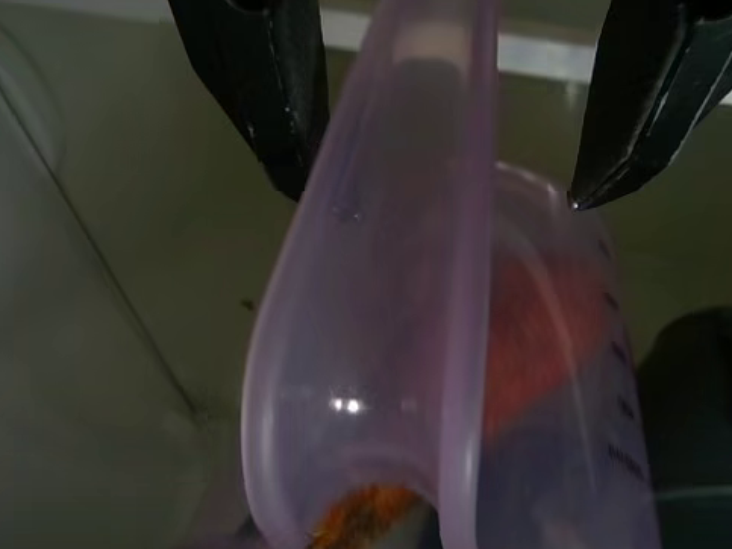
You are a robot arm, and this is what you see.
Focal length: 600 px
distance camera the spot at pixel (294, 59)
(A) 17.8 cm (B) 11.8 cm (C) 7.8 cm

(C)

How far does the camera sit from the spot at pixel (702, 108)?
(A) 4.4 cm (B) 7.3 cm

(B)

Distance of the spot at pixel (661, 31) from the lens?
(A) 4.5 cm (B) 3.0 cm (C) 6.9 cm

(C)

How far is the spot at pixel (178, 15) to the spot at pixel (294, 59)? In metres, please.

0.015 m

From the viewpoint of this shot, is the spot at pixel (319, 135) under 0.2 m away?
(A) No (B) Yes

(B)

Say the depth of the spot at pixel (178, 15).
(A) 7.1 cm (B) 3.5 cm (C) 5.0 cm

(A)

